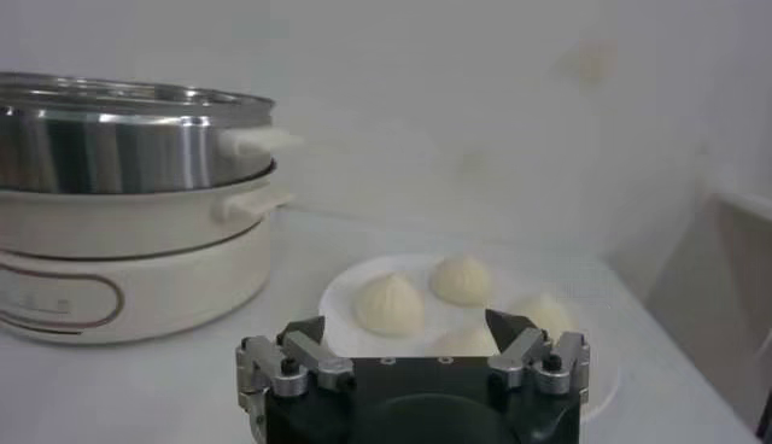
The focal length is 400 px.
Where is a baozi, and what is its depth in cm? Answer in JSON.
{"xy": [391, 304], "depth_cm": 44.2}
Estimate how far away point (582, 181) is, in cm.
67.8
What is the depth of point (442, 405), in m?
0.130
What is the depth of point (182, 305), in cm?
37.4
